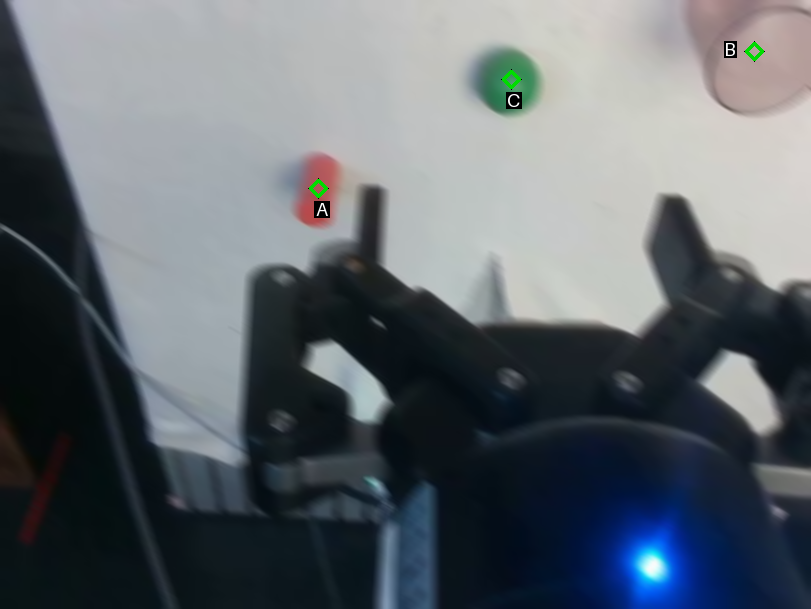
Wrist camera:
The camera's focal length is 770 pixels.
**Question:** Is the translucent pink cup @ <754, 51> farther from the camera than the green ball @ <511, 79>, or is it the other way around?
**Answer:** The green ball.

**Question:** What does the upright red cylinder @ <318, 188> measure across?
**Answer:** 3.1 cm.

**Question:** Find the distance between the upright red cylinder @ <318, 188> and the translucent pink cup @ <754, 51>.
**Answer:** 31.3 cm.

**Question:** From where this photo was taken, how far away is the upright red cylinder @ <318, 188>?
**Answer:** 59.9 cm.

